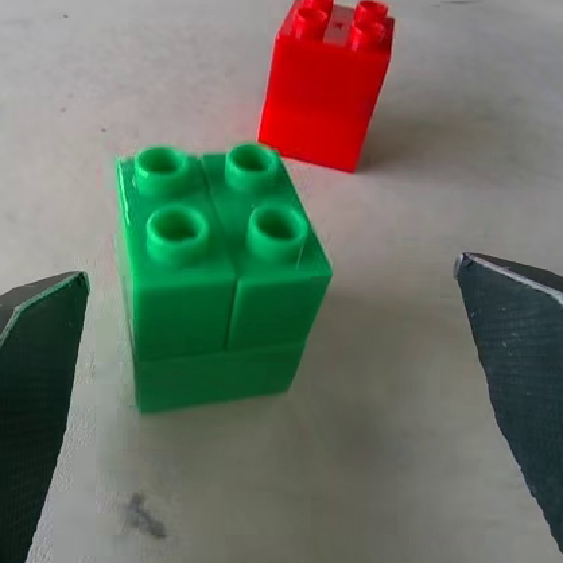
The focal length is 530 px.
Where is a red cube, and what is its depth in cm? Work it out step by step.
Position in the image: (334, 49)
Edges: (305, 161), (343, 6)
Size in pixels = √((343 − 305)² + (161 − 6)²) = 160 px
Actual size ≈ 4.6 cm
Distance = focal length × actual size / size in pixels = 530 × 4.6 / 160 = 15.2 cm
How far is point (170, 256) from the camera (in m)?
0.079
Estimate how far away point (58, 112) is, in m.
0.169
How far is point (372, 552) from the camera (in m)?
0.086
